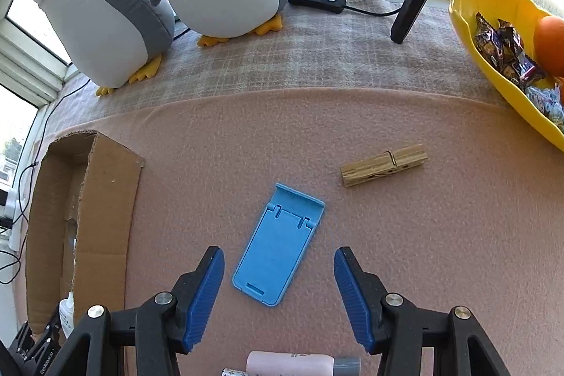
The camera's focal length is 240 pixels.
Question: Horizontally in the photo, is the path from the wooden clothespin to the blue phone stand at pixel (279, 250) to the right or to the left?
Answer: left

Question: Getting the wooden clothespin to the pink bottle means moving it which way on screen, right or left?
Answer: left

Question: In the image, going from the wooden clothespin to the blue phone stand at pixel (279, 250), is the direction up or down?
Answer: down

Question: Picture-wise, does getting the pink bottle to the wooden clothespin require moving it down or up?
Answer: up

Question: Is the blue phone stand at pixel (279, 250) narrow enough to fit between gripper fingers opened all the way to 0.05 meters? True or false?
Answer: true

